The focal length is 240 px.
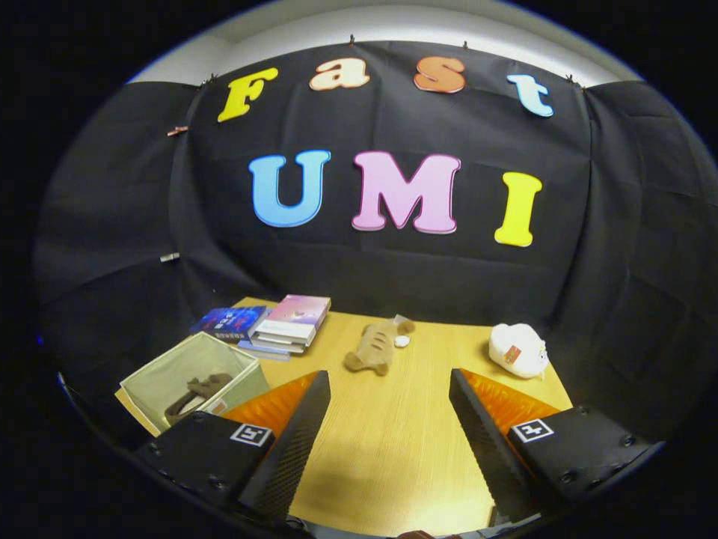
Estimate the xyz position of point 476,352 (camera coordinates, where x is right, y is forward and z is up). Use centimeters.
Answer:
(33.5, 61.3, -27.8)

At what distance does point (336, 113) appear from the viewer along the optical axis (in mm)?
721

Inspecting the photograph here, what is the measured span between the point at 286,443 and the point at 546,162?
3.455 feet

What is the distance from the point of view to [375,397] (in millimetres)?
483

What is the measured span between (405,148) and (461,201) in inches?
11.03

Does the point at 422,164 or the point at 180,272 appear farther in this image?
the point at 180,272

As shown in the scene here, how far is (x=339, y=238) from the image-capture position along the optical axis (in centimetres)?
87.9

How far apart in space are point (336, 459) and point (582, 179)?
1270mm

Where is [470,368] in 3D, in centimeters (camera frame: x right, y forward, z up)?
(28.6, 55.0, -30.1)

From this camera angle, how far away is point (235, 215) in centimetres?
93.2

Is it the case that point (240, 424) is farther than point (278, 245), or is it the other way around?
point (278, 245)

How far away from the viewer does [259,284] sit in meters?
1.07

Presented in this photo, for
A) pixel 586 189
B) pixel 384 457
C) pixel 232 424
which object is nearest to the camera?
pixel 232 424

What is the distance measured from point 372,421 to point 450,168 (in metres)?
0.86

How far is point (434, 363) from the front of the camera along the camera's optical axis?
591 mm

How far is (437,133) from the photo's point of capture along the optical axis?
0.69 m

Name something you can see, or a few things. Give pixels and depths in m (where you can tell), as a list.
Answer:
- white plush toy (518, 349): 0.450 m
- tan plush toy (374, 346): 0.593 m
- pale green storage box (161, 377)
- wooden table (393, 449): 0.333 m
- dark brown shoe (197, 394)
- blue book (229, 322): 0.699 m

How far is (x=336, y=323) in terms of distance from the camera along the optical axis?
83.2 centimetres
